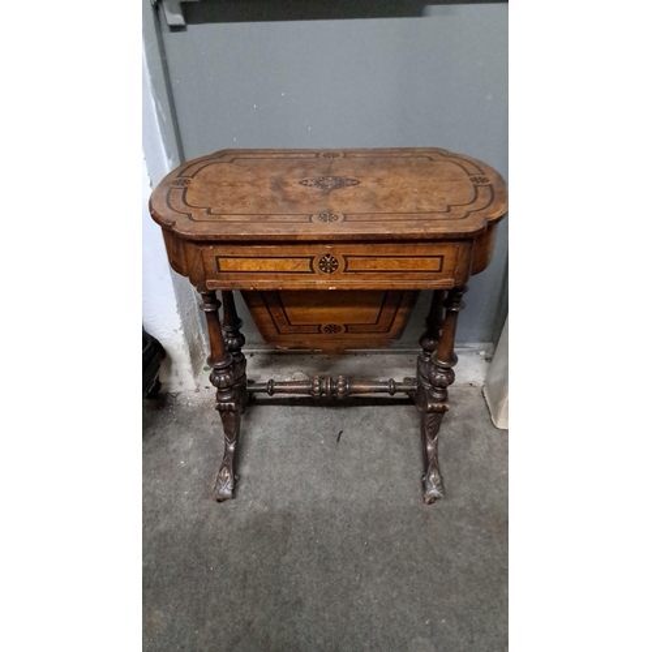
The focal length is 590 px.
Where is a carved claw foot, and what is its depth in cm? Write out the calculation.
Location: (432, 457)
Edges: (430, 412), (432, 502)
Apparent size = sqrt((432 - 430)^2 + (502 - 412)^2) = 90 px
Physical size ≈ 19.7 cm
Depth = focal length * physical size / apparent size = 590 * 19.7 / 90 = 129.1 cm
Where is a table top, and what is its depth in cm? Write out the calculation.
Location: (330, 194)
Edges: (150, 200), (505, 192)
Apparent size = sqrt((505 - 150)^2 + (200 - 192)^2) = 355 px
Physical size ≈ 61.2 cm
Depth = focal length * physical size / apparent size = 590 * 61.2 / 355 = 101.7 cm
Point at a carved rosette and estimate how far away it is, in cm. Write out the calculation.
Location: (329, 183)
Edges: (299, 181), (359, 181)
Apparent size = 359 - 299 = 60 px
Physical size ≈ 10.7 cm
Depth = focal length * physical size / apparent size = 590 * 10.7 / 60 = 105.2 cm
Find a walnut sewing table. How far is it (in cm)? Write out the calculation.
Location: (330, 264)
Edges: (168, 256), (484, 266)
Apparent size = sqrt((484 - 168)^2 + (266 - 256)^2) = 316 px
Physical size ≈ 54.2 cm
Depth = focal length * physical size / apparent size = 590 * 54.2 / 316 = 101.2 cm
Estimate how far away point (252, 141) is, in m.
1.30
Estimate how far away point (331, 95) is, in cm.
125.2
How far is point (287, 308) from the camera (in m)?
1.22
